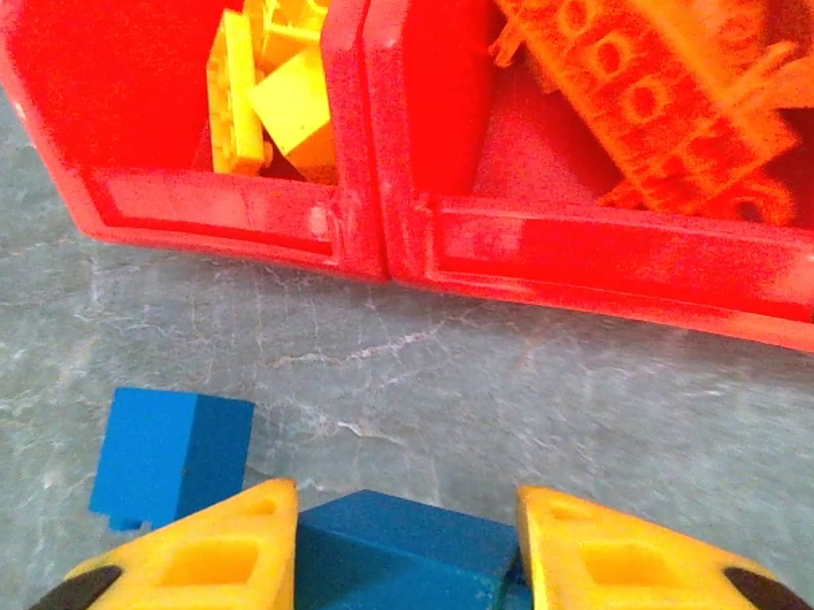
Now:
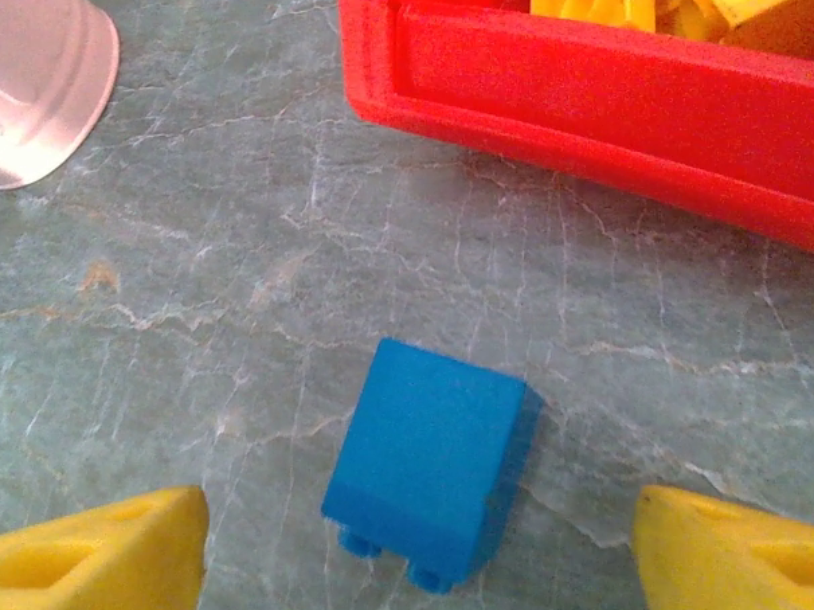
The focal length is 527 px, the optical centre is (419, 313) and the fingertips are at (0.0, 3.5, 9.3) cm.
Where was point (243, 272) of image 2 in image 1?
[51, 362]
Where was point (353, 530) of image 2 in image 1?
[111, 513]
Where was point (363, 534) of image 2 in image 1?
[116, 514]
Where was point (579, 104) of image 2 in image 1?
[225, 217]
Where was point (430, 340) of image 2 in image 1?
[183, 381]
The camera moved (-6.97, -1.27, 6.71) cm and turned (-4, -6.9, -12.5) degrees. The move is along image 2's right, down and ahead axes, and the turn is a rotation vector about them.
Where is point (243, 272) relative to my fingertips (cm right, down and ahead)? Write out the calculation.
In image 1: (51, 362)
Lens distortion: small
Without the rotation = (51, 362) rotated by (4, 6.9, 12.5) degrees = (140, 255)
Shift in x = 140 − 243 = -103 px
Pixels from centre = 140 − 419 = -279 px
Depth = (focal length × move right − pixels from centre × move ahead) / shift = (527 × (-6.97) − (-279) × 6.71) / (-103) = (-3673.19 − (-1872.09)) / (-103) = -1801.1 / (-103) = 17.5 cm
Right of the camera = (x − centre x) × depth / focal length = (243 − 419) × 17.5 / 527 = -5.8 cm
Down from the camera = (y − centre y) × depth / focal length = (272 − 313) × 17.5 / 527 = -1.4 cm
Offset = (right, down, depth) − fingertips = (-5.8, -1.4, 17.5) − (0.0, 3.5, 9.3) = (-5.8, -4.9, 8.2) cm
Between the fingers? no
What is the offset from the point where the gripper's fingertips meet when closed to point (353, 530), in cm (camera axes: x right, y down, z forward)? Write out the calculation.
In image 1: (111, 513)
Lens distortion: small
Without the rotation = (111, 513) rotated by (4, 6.9, 12.5) degrees = (167, 403)
Shift in x = 167 − 353 = -186 px
Pixels from centre = 167 − 419 = -252 px
Depth = (focal length × move right − pixels from centre × move ahead) / shift = (527 × (-6.97) − (-252) × 6.71) / (-186) = (-3673.19 − (-1690.92)) / (-186) = -1982.27 / (-186) = 10.7 cm
Right of the camera = (x − centre x) × depth / focal length = (353 − 419) × 10.7 / 527 = -1.3 cm
Down from the camera = (y − centre y) × depth / focal length = (530 − 313) × 10.7 / 527 = 4.4 cm
Offset = (right, down, depth) − fingertips = (-1.3, 4.4, 10.7) − (0.0, 3.5, 9.3) = (-1.3, 0.9, 1.4) cm
Between the fingers? maybe
